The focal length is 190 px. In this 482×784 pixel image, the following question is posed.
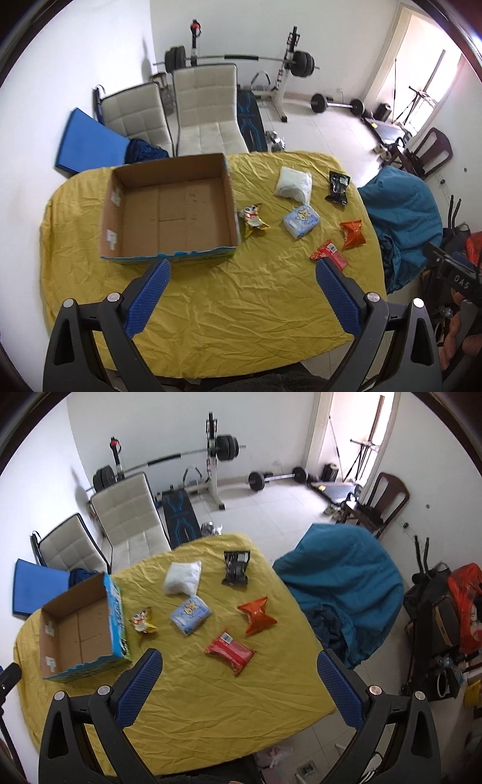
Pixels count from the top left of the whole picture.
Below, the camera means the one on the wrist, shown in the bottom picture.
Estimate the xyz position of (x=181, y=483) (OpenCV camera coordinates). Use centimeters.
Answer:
(-66.9, -131.7, 180.2)

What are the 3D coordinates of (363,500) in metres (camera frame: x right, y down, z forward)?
(1.373, -1.054, 1.490)

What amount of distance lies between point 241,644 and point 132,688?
383 mm

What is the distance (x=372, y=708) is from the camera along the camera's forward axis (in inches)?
2.16

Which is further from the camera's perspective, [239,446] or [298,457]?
[298,457]

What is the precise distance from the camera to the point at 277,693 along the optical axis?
39.5 cm

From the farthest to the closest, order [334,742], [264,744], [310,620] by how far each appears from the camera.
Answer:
[334,742]
[310,620]
[264,744]

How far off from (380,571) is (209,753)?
0.740 m

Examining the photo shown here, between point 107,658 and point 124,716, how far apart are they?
1.208 feet

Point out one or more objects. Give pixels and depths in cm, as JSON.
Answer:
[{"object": "yellow-covered table", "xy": [210, 697], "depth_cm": 39.1}, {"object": "black packet", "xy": [236, 568], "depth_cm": 52.4}, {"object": "yellow snack bag", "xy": [143, 623], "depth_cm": 43.6}, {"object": "light blue tissue pack", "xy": [190, 617], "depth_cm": 45.4}, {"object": "white bag", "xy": [182, 577], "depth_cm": 48.6}, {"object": "red packet", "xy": [230, 653], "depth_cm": 41.5}]

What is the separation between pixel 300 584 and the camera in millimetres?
648

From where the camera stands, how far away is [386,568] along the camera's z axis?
478 millimetres

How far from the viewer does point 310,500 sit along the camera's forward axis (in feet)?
6.684

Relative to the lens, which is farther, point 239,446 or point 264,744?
point 239,446

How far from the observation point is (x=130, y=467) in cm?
135.6

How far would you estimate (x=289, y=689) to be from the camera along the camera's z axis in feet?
1.310

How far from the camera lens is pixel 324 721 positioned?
906 millimetres

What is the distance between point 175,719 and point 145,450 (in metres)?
2.178
